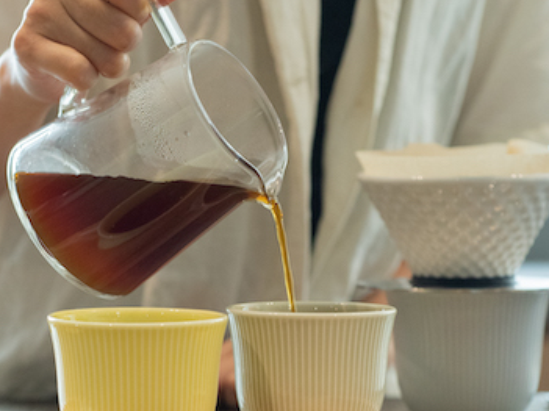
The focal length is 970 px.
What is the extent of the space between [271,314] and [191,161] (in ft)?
0.41

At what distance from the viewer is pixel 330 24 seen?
3.93ft

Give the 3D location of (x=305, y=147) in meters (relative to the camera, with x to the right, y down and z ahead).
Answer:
(0.03, -0.06, 1.09)

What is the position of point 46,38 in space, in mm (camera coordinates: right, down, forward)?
(-171, -125, 731)

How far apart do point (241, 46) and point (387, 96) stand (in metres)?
0.19

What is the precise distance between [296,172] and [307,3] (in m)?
0.19

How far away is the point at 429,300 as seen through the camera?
33.3 inches

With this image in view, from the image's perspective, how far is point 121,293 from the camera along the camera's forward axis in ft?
2.46

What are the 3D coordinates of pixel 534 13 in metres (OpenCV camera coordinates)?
(0.34, -0.25, 1.29)

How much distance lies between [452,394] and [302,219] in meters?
0.31

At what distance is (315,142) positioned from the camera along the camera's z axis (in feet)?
3.99

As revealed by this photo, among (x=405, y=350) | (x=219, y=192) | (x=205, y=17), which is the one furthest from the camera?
(x=205, y=17)

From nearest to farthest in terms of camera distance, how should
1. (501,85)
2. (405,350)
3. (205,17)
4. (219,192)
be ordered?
1. (219,192)
2. (405,350)
3. (205,17)
4. (501,85)

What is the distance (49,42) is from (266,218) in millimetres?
464

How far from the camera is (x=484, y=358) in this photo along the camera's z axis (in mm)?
844

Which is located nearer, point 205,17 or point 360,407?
point 360,407

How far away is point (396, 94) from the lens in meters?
1.16

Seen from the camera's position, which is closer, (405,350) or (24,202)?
(24,202)

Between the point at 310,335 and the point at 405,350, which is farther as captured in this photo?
the point at 405,350

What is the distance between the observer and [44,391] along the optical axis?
112cm

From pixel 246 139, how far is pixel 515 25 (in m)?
0.68

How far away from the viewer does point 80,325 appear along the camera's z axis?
675 mm

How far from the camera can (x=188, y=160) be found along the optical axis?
2.23ft
